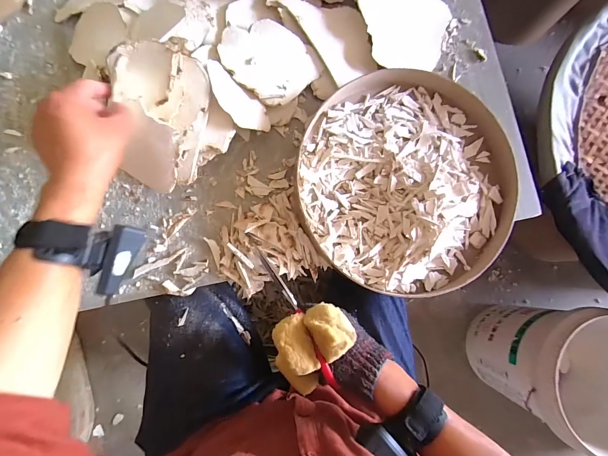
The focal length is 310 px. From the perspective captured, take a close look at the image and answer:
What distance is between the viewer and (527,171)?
0.468m

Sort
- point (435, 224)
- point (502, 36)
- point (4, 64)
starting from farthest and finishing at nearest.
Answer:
point (502, 36) > point (4, 64) > point (435, 224)

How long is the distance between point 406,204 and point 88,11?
50.9 cm

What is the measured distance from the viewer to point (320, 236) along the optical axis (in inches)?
16.50

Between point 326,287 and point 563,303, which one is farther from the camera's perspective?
point 563,303

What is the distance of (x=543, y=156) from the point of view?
65.8cm

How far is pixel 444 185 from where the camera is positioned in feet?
1.375

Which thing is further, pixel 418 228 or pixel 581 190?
pixel 581 190

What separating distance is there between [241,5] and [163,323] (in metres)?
0.477

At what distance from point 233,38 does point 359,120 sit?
205 millimetres

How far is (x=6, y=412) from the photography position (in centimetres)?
21.2

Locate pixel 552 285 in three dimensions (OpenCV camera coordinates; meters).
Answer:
(0.748, 0.172, 0.937)

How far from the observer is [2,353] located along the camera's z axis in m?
0.226

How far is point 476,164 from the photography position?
0.464 m

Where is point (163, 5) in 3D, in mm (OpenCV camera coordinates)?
(-200, -316, 442)

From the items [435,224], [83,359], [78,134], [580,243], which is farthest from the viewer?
[83,359]

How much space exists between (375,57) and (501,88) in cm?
20.2

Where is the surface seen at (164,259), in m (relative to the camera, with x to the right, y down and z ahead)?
(-0.191, 0.042, 0.424)

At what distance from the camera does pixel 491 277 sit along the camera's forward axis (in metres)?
0.940

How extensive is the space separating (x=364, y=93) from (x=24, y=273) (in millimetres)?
434

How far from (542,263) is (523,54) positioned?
70.2 cm

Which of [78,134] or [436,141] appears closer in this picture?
[78,134]

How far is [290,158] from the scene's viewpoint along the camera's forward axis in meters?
0.448
